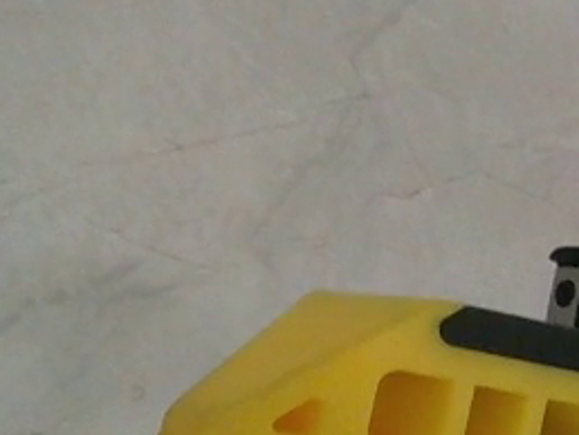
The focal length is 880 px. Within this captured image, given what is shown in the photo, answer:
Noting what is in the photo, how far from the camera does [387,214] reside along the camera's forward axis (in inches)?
16.17

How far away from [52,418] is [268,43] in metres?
0.166

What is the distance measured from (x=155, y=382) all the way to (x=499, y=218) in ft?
0.675

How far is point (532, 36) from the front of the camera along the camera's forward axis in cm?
46.5

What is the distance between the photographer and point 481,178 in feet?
1.468

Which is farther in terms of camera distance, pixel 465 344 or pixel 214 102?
pixel 214 102

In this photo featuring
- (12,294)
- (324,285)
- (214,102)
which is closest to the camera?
(12,294)

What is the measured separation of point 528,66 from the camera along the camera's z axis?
18.27 inches

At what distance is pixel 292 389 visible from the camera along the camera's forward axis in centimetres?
11.2

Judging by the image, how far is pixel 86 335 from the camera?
33.0cm

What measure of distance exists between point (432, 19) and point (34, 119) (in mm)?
195

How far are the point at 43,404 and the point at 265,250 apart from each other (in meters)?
0.105

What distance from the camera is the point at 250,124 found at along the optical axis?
365 millimetres

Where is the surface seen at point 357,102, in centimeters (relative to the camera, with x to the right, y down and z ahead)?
(3.1, -5.1, 39.6)

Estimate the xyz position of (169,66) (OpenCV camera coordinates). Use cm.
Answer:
(-4.3, -5.6, 34.4)

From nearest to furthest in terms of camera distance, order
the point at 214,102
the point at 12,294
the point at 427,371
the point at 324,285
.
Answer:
1. the point at 427,371
2. the point at 12,294
3. the point at 214,102
4. the point at 324,285

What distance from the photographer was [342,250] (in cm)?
39.7

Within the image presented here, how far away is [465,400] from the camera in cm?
11.4

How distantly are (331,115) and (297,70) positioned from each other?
1.00 inches

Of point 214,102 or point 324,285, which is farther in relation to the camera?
point 324,285

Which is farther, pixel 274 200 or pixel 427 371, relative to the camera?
pixel 274 200

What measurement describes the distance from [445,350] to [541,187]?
1.259 ft

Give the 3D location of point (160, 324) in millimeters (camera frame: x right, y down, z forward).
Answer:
(-48, 41, 347)
